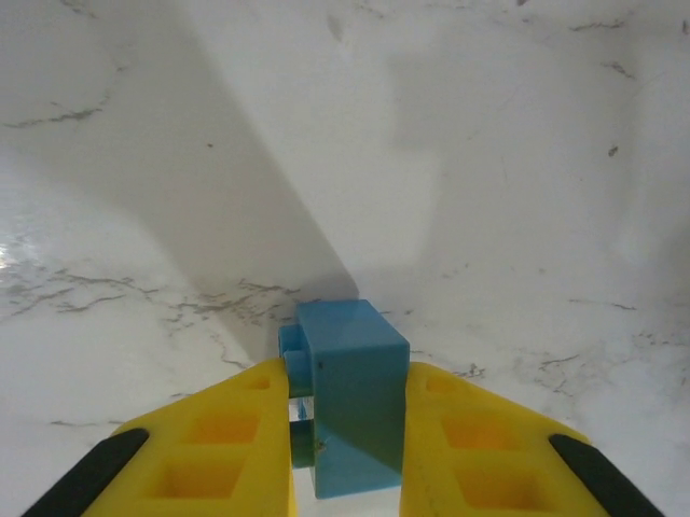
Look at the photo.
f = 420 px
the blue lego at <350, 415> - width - 20 mm
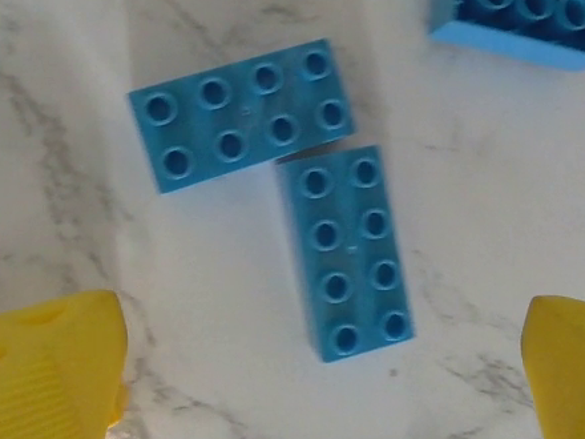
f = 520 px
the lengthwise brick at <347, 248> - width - 31 mm
